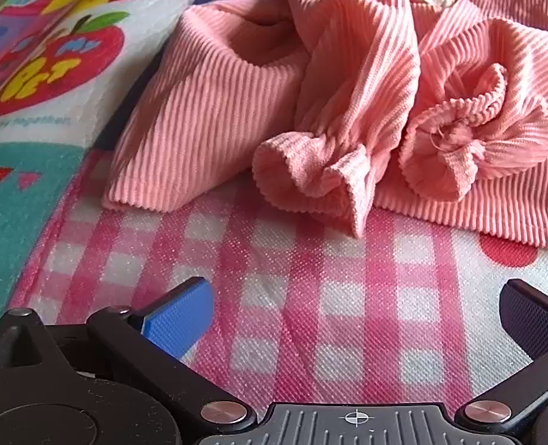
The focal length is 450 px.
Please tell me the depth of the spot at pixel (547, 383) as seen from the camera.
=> ~6.1 centimeters
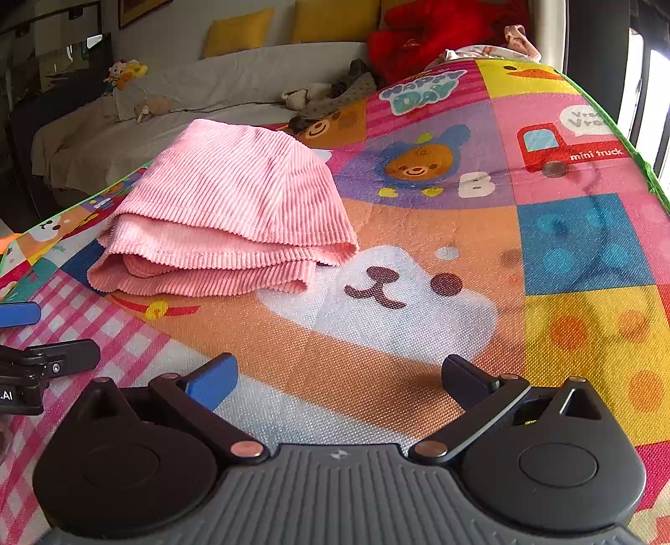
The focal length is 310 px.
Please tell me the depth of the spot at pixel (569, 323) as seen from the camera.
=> ~14.1 centimeters
